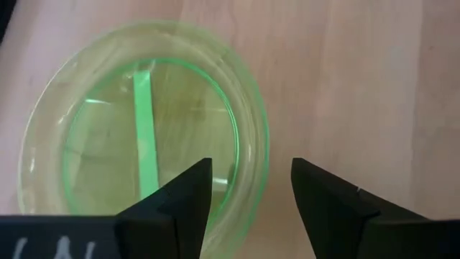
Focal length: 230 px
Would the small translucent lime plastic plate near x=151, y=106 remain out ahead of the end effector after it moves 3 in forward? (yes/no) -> no
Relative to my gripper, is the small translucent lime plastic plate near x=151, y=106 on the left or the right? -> left
